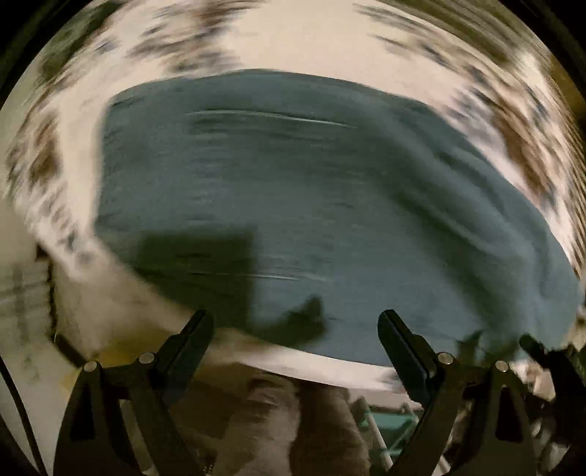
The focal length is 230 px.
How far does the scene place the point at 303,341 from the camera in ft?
0.624

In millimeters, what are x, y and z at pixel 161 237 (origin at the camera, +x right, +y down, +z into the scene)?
(-129, -12, 180)

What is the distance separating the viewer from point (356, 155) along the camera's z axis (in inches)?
6.68

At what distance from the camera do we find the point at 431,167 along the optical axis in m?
0.165

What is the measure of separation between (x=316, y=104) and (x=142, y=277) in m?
0.241

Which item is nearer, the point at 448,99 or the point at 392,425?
the point at 448,99

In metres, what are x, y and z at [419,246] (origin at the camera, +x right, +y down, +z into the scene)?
(0.110, -0.003, 0.178)

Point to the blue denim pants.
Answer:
[330, 205]

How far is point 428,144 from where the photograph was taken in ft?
0.535

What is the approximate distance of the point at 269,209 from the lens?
17.7cm

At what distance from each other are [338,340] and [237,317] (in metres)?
0.095

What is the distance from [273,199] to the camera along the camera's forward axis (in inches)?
6.92

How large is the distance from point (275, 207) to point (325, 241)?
49mm

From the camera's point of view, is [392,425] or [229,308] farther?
[392,425]

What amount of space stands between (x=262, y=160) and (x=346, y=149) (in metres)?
0.072

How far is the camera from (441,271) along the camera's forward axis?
18.0cm

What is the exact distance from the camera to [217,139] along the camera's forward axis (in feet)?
0.558
